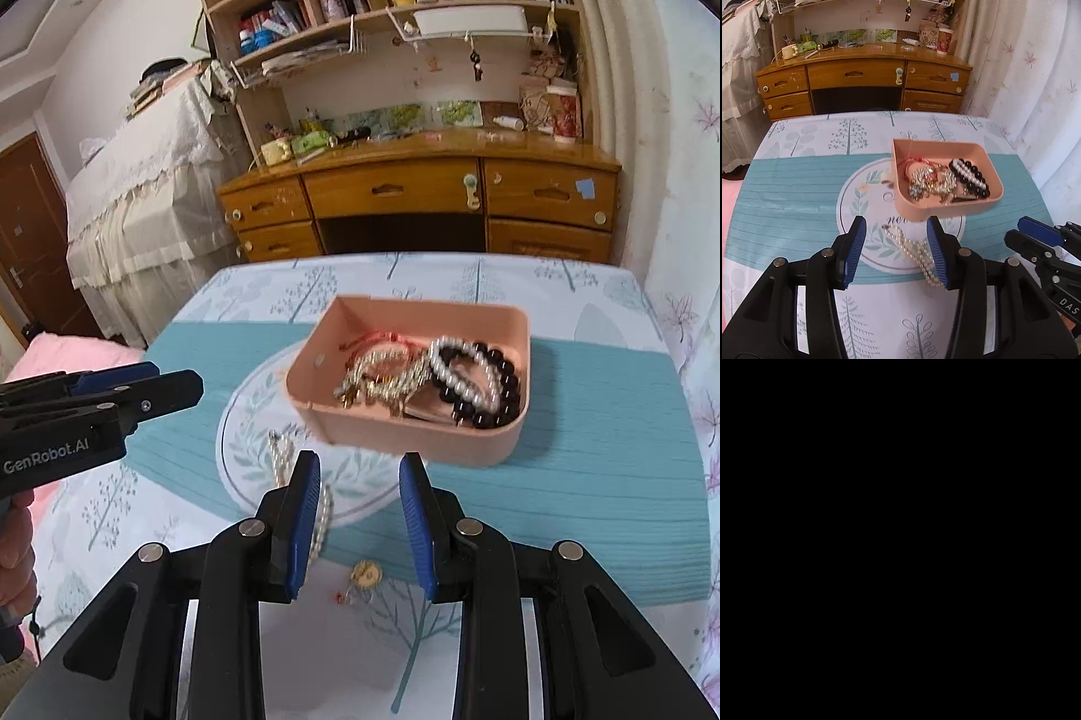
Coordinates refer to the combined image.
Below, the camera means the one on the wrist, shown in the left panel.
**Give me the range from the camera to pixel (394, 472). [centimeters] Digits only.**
23.3

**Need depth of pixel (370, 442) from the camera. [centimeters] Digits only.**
24.0

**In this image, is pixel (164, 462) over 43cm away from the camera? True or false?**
false

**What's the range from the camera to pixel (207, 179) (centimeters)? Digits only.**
105.1

